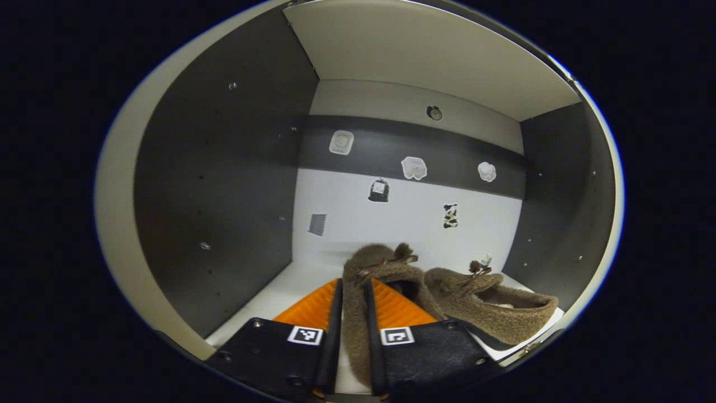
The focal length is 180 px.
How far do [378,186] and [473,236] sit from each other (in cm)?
23.1

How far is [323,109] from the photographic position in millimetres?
296

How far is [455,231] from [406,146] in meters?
0.207

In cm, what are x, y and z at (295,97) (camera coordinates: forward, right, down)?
(22.0, -9.7, -18.7)

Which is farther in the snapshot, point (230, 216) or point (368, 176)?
point (368, 176)

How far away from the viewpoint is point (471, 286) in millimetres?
148

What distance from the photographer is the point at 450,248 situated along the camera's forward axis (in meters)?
0.315

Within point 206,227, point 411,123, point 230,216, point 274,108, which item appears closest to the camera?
point 206,227

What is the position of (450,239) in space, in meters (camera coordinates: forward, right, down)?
(0.313, 0.182, 0.080)

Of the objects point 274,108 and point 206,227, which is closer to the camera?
point 206,227

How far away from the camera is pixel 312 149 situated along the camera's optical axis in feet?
1.008

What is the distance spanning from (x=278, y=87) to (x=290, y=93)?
38 millimetres

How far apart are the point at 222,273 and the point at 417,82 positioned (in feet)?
1.512

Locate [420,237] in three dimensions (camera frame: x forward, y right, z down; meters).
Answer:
(0.316, 0.118, 0.071)

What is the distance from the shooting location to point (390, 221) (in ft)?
1.036

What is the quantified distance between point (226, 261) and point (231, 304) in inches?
2.47

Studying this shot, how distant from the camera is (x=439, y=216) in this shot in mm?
308

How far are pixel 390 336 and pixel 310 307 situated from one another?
0.175 feet

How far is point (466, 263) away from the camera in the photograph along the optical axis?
31.5cm

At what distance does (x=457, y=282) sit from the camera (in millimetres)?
168

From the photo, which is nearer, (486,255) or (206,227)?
(206,227)

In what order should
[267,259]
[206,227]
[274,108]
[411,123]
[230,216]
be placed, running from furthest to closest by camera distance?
[411,123], [267,259], [274,108], [230,216], [206,227]

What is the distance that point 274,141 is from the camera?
20.4 centimetres
